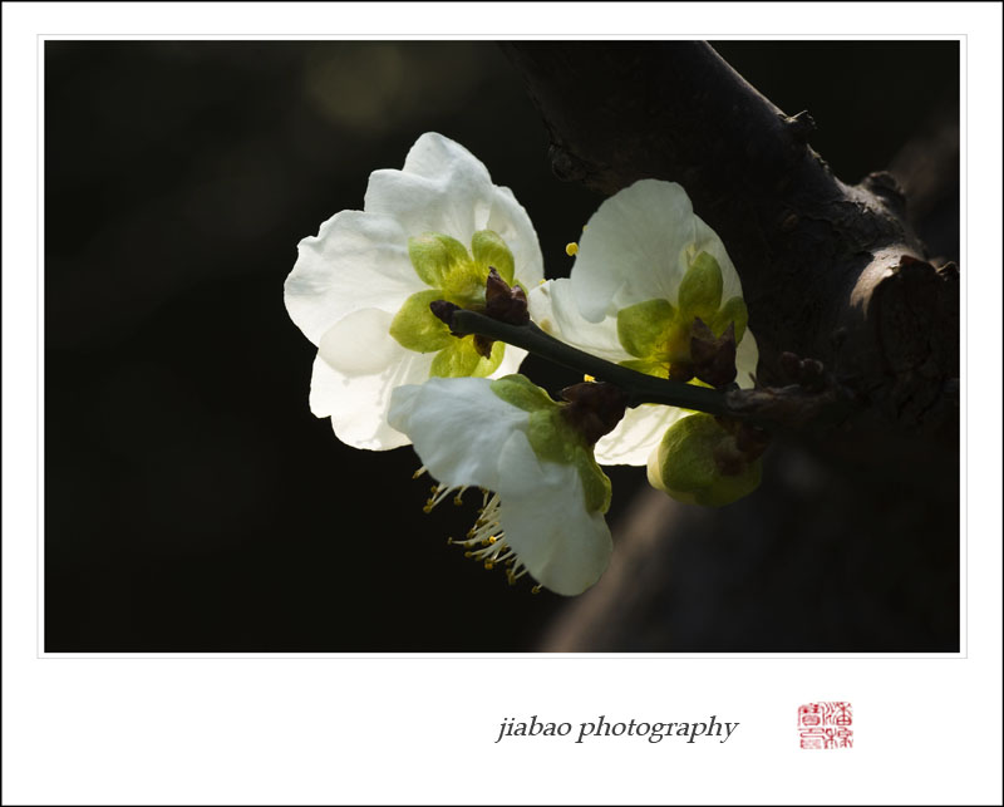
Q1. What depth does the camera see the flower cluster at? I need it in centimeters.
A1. 11.5 centimeters

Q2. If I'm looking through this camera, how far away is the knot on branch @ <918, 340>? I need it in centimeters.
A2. 13.3 centimeters

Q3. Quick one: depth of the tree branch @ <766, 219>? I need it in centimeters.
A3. 14.0 centimeters

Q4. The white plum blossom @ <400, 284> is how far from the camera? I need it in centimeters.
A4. 12.4 centimeters

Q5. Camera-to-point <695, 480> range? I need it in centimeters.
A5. 12.1 centimeters

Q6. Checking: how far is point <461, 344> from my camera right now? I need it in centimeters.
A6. 12.6 centimeters

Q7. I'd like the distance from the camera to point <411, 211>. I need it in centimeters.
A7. 12.4 centimeters

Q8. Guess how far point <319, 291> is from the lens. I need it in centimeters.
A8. 12.3 centimeters

